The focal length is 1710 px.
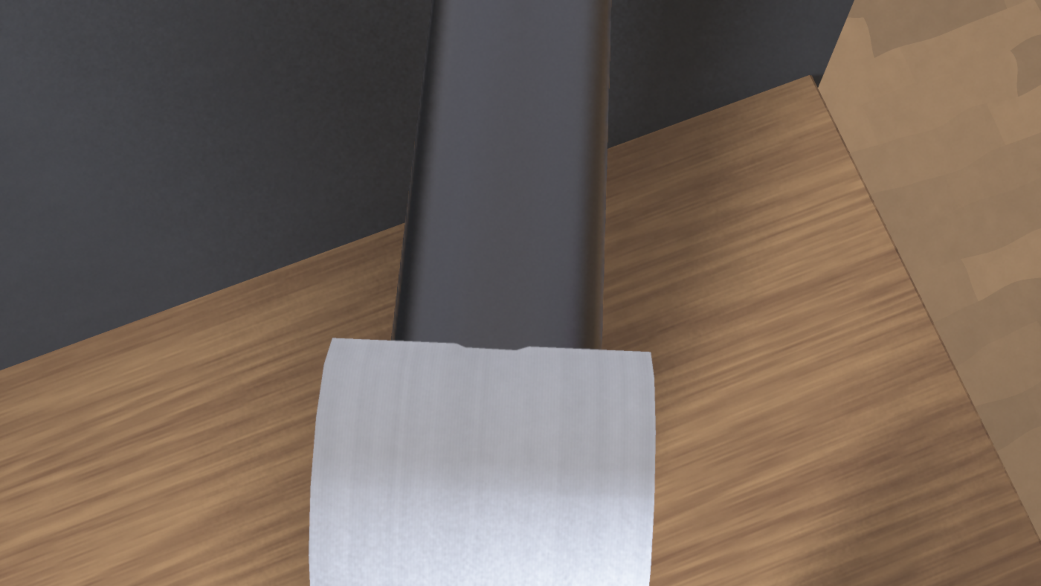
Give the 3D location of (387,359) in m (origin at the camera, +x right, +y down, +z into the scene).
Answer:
(-0.027, 0.013, 0.345)

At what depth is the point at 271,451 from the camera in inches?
41.34

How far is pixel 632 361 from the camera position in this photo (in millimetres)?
349

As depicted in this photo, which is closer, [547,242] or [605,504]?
[605,504]

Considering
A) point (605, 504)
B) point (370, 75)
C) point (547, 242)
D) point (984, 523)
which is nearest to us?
point (605, 504)

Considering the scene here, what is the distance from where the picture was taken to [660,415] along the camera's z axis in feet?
3.477

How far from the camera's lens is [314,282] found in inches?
42.69

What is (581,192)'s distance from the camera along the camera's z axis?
0.389 meters

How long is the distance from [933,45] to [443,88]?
69.91 inches

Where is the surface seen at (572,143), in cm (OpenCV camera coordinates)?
(1.2, -3.5, 39.4)

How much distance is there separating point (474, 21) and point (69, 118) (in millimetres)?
439

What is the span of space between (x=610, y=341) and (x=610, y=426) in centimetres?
74.3

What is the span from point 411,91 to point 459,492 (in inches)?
24.11

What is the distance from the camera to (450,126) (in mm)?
395

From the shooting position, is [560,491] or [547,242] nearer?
[560,491]

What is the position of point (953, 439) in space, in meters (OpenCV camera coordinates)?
(0.268, 0.091, 1.057)

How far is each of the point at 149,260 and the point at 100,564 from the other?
0.188m

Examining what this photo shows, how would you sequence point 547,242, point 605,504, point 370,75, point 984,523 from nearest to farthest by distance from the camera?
point 605,504 < point 547,242 < point 370,75 < point 984,523

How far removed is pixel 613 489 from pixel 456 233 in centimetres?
7.5

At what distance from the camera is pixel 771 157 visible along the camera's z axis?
3.656ft

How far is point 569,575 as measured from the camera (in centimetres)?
33.1

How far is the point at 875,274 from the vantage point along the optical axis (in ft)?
3.576
